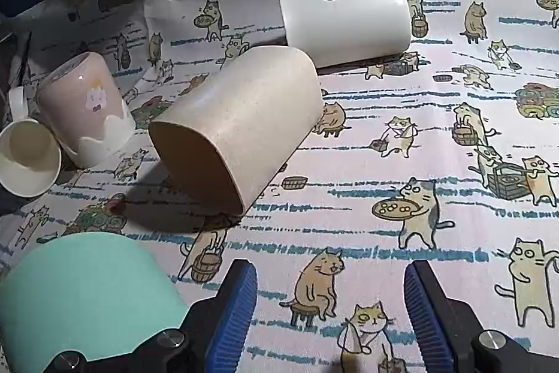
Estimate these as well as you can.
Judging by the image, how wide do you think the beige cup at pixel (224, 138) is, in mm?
Looks like 72mm.
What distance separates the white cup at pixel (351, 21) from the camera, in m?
It's about 0.295m away.
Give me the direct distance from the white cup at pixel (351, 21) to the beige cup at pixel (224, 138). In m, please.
~0.172m
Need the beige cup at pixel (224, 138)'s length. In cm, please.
About 12.2cm.
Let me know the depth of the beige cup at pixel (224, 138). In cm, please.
18.6cm or so.
